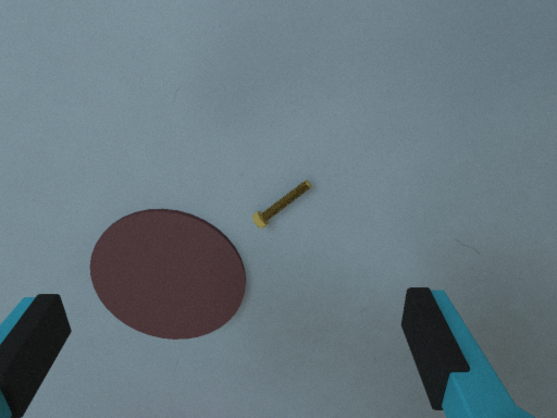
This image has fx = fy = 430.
> What would it take, sideways and vertically, for the arm to point at pixel x=395, y=368? I need it in cm. Round it. Digits only. Use signs: + is right and down.
[10, 16]
> Does the bolt @ x=280, y=205 lie left or right of the jaws?
right
> How far do you have to raise or lower the gripper, in its own frame, to point straight at pixel x=309, y=24? I need it in cm. Round it. Digits only. Use signs: + is down.
-7
> Check whether the coaster @ x=168, y=273 lies right of the TCP.
no
> Is pixel x=454, y=207 less than 8 cm from the gripper's fingertips?
no
> Pixel x=309, y=24, left of the hand or right of it?
right
> What is the forward (approach-axis) distance from the jaw tips to the coaster @ x=168, y=273? I need it in cm. Round it. Digits only.
12
> how far forward must the claw go to be level with the bolt @ x=280, y=205
I need it in cm. Round it. Digits only.
11
